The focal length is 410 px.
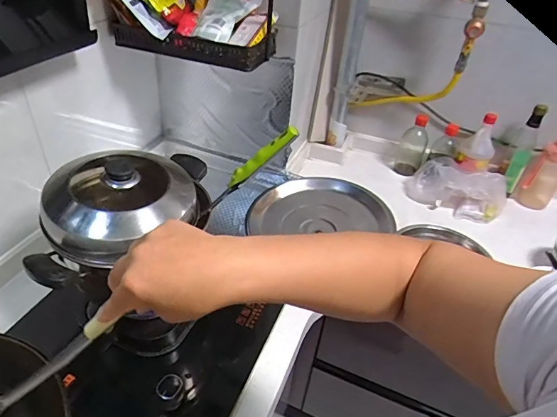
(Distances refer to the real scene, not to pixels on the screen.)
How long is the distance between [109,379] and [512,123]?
1.388 meters

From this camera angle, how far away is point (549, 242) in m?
1.121

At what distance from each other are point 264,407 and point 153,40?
849 mm

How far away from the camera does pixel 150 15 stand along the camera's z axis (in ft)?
3.173

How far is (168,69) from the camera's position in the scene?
4.114ft

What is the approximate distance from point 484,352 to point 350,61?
1.225m

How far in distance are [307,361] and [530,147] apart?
0.938m

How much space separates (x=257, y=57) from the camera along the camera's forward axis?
1010 mm

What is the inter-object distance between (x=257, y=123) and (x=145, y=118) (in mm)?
393

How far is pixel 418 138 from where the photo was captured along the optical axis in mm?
1424

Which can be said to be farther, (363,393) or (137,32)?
(363,393)

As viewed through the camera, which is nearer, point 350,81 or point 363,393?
point 363,393

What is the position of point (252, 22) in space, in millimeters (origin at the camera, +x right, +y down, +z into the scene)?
(-66, -463, 1015)

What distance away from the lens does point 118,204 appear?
75.3 centimetres

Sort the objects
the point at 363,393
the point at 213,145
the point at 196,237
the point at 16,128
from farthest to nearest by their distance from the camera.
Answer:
the point at 213,145, the point at 363,393, the point at 16,128, the point at 196,237

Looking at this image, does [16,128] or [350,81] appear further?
[350,81]

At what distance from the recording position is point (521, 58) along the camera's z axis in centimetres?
110.4

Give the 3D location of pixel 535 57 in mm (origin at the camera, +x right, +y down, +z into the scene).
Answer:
(651, -385, 1094)

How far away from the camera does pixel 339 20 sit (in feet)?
4.429

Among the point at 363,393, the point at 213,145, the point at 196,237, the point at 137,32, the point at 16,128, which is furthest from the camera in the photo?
the point at 213,145

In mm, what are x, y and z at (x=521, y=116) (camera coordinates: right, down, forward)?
(733, -279, 1300)

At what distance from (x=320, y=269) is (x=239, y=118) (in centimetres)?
104.4

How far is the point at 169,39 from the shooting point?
3.266 feet
